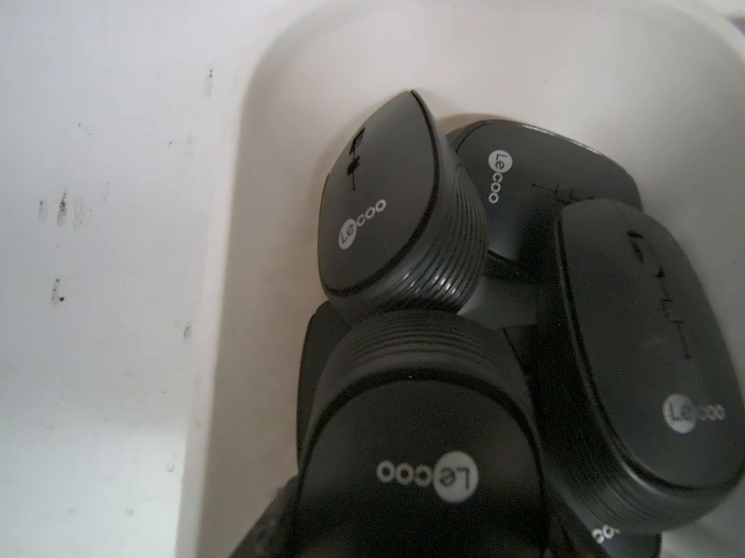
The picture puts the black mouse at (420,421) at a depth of 2.8 inches.
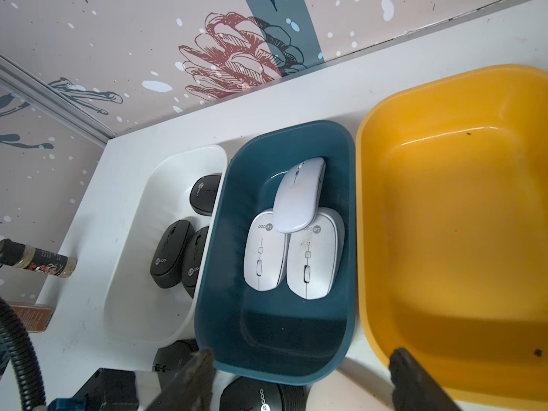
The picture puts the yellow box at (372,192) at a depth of 10.5 inches.
